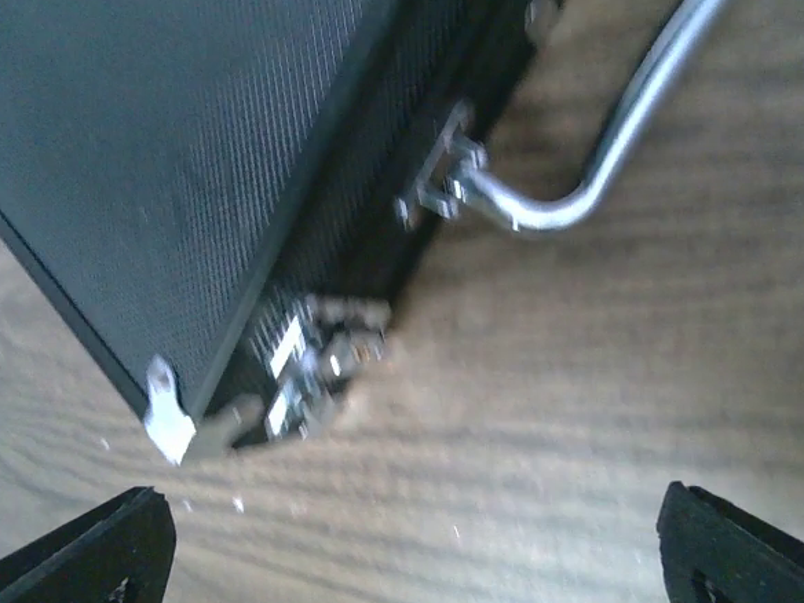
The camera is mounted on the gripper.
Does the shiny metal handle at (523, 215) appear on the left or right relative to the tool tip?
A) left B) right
B

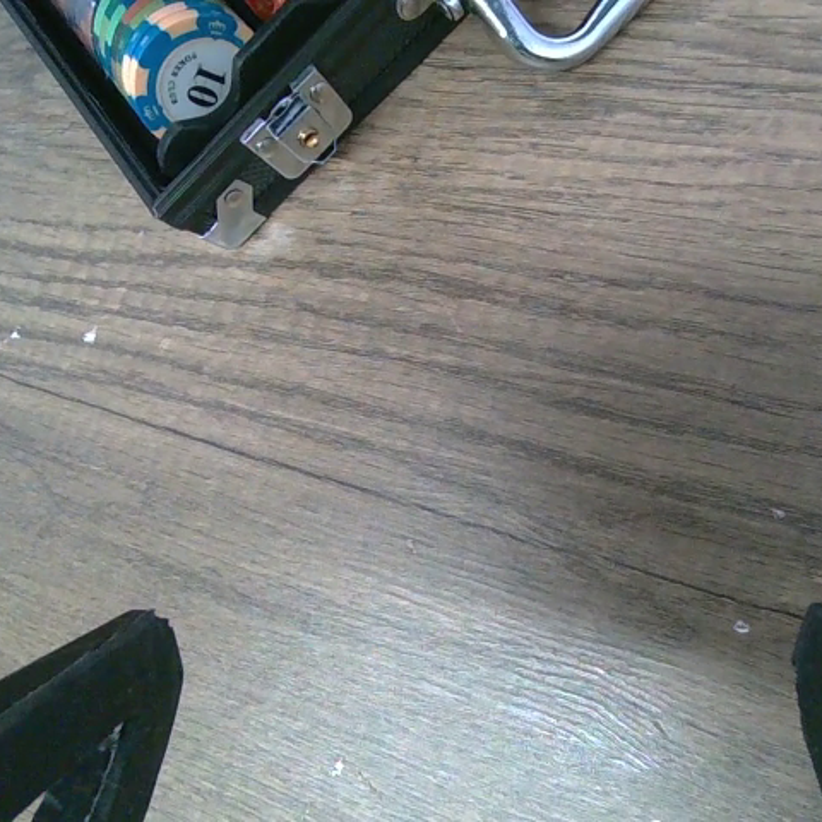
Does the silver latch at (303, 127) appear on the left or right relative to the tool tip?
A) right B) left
B

